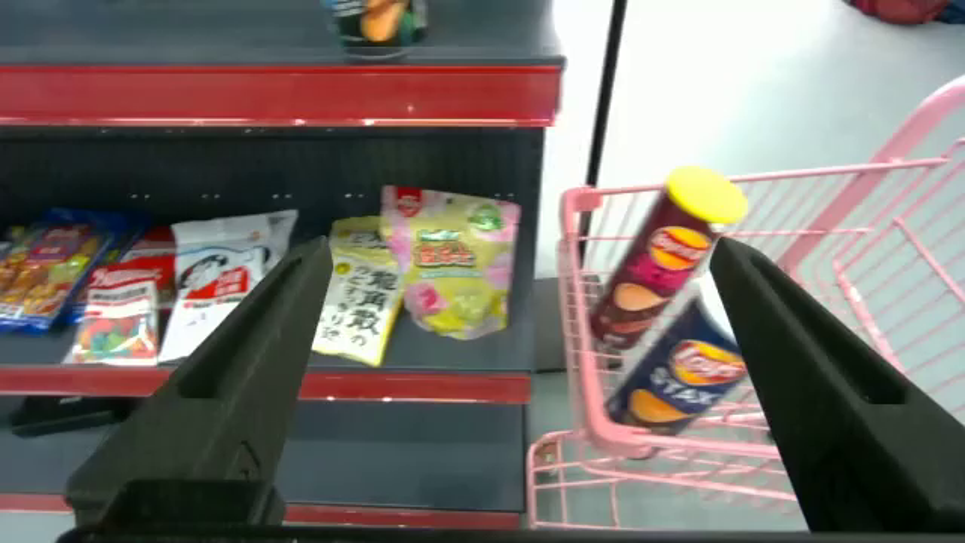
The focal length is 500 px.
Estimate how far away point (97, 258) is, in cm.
76.4
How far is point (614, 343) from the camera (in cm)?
54.4
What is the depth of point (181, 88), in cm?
35.3
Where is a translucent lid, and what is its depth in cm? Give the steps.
Position in the image: (709, 196)
Endpoints: (669, 179), (745, 211)
Apparent span = sqrt((745 - 669)^2 + (211 - 179)^2) = 82 px
True span ≈ 6.6 cm
Depth = focal length * true span / apparent span = 500 * 6.6 / 82 = 40.2 cm
